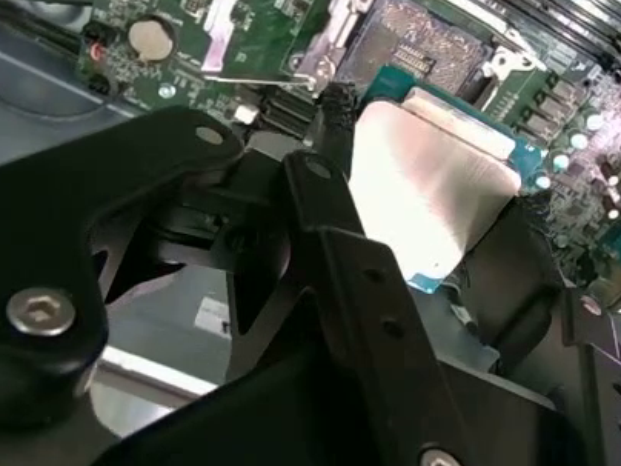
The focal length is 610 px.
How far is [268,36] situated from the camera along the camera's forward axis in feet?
0.950

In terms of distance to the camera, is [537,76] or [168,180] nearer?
[168,180]

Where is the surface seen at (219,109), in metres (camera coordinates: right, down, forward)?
(-0.046, -0.063, 0.318)

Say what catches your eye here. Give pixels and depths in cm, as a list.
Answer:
- cpu cover [272,3]: 28.0 cm

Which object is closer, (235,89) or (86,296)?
(86,296)

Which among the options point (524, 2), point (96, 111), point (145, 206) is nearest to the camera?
point (145, 206)

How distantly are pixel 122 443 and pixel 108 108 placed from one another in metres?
0.277

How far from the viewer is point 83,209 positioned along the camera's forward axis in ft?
0.259

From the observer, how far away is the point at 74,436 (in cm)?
6.5

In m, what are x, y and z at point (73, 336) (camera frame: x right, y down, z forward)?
(-0.023, 0.010, 0.063)

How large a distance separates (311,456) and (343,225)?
0.040m

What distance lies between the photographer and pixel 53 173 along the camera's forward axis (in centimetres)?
8.2

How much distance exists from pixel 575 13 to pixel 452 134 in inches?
6.59

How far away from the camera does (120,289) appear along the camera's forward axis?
0.100 meters

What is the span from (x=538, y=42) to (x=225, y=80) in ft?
0.494

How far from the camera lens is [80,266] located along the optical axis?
0.071 m

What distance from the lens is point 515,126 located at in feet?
0.980

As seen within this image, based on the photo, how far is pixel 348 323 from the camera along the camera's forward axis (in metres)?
0.075
